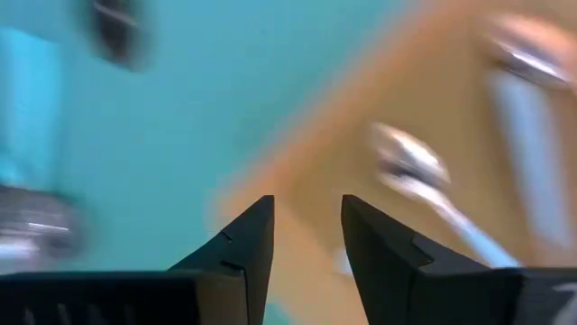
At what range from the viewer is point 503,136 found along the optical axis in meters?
0.155

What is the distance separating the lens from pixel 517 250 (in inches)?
6.23

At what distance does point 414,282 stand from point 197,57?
0.593ft

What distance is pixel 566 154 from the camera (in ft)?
0.480

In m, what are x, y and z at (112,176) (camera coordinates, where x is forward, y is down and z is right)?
(0.215, 0.010, -0.129)

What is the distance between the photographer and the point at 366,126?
171 millimetres

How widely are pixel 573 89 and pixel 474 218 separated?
78mm

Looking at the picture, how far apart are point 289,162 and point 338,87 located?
0.054 metres

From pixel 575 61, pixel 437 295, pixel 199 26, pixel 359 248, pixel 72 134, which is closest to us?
pixel 437 295

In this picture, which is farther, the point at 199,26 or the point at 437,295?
the point at 199,26

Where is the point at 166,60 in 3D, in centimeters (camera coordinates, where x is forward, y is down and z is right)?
(19.5, -6.8, -8.1)

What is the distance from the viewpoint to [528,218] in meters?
0.155

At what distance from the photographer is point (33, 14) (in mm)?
215

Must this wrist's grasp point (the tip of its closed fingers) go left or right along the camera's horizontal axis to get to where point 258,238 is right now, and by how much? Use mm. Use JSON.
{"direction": "left", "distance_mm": 18}

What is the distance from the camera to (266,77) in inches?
7.16

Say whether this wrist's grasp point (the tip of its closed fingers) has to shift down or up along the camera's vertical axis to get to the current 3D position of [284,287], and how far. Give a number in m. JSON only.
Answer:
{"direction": "down", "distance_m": 0.064}

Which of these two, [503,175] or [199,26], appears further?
[199,26]

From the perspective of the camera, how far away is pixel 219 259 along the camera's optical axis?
61 mm

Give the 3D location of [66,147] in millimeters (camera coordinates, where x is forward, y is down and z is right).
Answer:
(221, -11, -168)

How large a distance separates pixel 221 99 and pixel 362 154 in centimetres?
9.6

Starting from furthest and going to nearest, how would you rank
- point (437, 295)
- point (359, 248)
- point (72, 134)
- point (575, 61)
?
point (72, 134) → point (575, 61) → point (359, 248) → point (437, 295)

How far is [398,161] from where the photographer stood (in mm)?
167

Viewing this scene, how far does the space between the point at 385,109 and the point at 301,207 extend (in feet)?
0.253

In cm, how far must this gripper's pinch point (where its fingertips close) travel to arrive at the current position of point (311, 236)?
8.2

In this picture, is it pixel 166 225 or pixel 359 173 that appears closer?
pixel 359 173

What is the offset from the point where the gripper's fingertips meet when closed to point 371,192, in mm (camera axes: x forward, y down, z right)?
(65, 0, 40)

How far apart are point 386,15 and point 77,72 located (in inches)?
8.47
